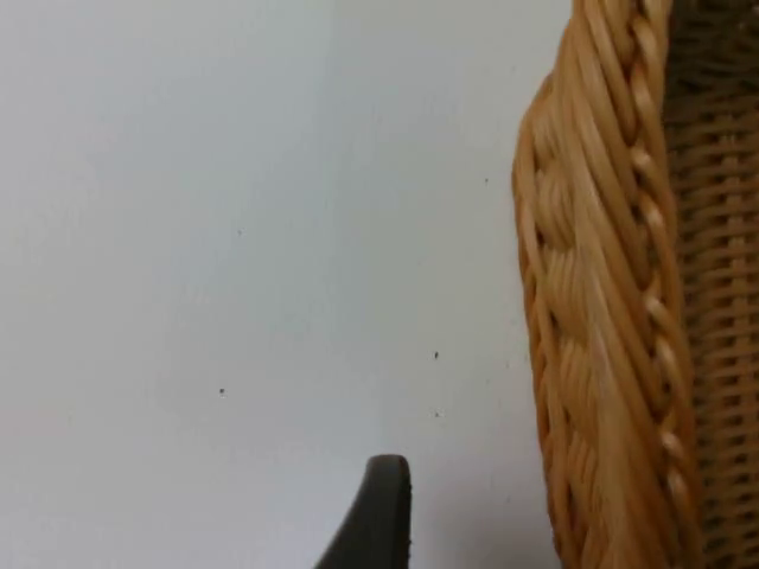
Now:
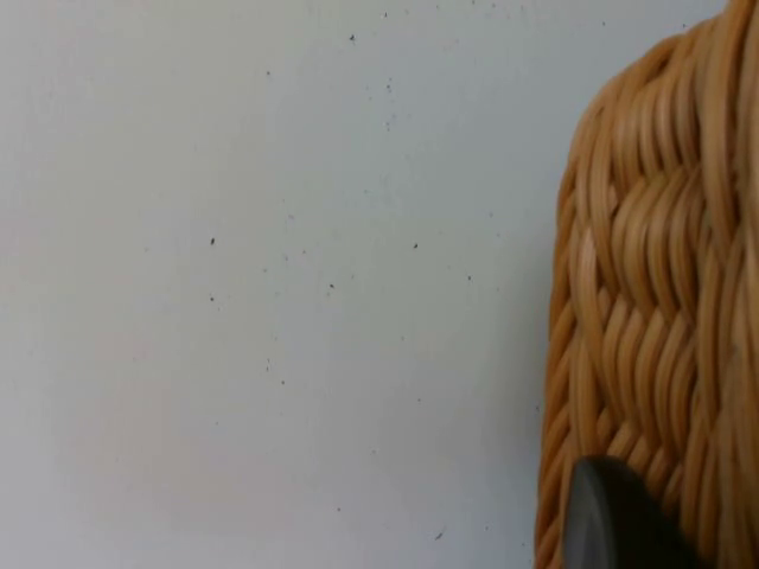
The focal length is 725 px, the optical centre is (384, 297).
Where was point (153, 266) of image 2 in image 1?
[390, 380]
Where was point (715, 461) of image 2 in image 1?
on the gripper
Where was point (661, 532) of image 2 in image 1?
on the gripper
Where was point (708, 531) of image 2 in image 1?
on the gripper
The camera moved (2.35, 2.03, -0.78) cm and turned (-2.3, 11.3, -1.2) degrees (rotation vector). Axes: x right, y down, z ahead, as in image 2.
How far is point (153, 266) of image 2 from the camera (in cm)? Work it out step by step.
Match in image 1: (390, 380)
Lens distortion: small
Corrected for the turn = (390, 380) rotated by (2.3, -11.3, 1.2) degrees = (244, 350)
Shift in x = 244 − 153 = 91 px
Pixels from centre = 244 − 384 = -140 px
Depth = (focal length × move right − pixels from centre × move ahead) ÷ shift = (725 × 2.35 − (-140) × (-0.78)) ÷ 91 = (1703.75 − 109.2) ÷ 91 = 1594.55 ÷ 91 = 17.5 cm
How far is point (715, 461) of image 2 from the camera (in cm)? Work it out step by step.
Match in image 1: it moves with the camera, so can't triangulate
Depth by eye ≈ 10.1 cm
